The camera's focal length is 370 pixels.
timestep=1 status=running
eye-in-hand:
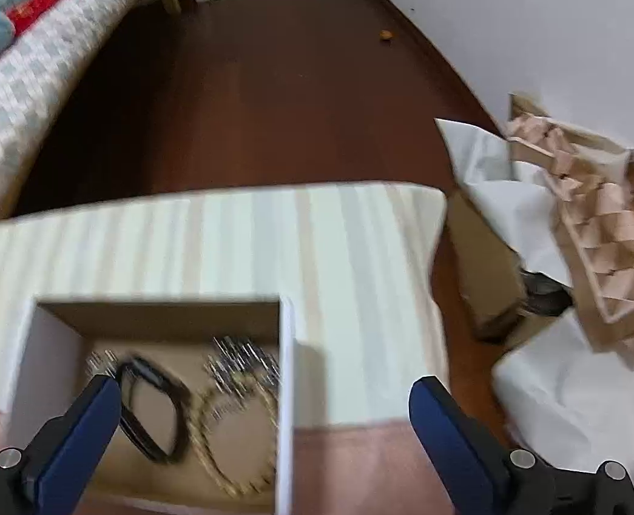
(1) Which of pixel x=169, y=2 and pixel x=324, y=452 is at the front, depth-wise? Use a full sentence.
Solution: Weighing pixel x=169, y=2 against pixel x=324, y=452 for camera distance, the nearer is pixel x=324, y=452.
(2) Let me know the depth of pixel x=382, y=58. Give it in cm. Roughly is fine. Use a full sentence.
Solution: In this image, the depth of pixel x=382, y=58 is roughly 129 cm.
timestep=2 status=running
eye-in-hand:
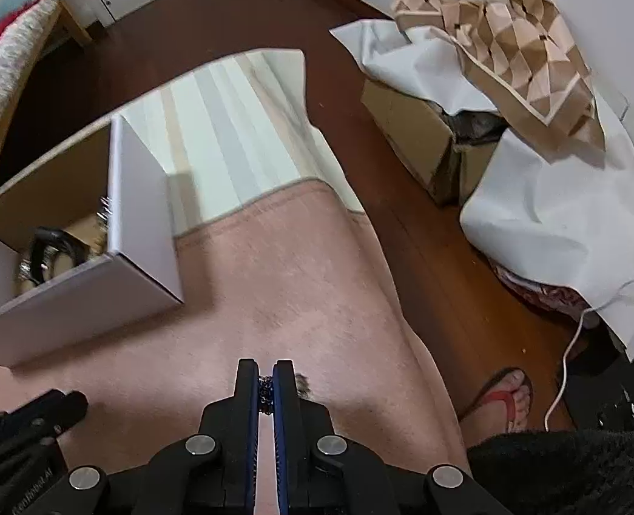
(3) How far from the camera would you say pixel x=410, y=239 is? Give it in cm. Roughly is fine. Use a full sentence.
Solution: Pixel x=410, y=239 appears at a camera distance of 71 cm.
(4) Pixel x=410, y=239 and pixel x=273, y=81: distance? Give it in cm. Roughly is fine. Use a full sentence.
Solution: The Euclidean distance from pixel x=410, y=239 to pixel x=273, y=81 measures 45 cm.
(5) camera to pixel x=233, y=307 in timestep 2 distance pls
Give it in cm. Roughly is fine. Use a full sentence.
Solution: Pixel x=233, y=307 in timestep 2 sits 21 cm from the camera.
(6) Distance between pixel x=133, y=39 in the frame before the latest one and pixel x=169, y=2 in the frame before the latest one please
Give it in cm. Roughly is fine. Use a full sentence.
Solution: The direct distance between pixel x=133, y=39 in the frame before the latest one and pixel x=169, y=2 in the frame before the latest one works out to 33 cm.
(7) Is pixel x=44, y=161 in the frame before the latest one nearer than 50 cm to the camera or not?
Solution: No.
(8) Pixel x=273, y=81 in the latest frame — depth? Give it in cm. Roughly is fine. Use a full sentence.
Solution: Pixel x=273, y=81 in the latest frame has a depth from the camera of 33 cm.
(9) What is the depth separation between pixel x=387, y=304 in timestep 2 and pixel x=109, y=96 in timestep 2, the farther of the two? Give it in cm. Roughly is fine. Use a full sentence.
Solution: Along the optical axis, pixel x=109, y=96 in timestep 2 is offset behind pixel x=387, y=304 in timestep 2 by 99 cm.
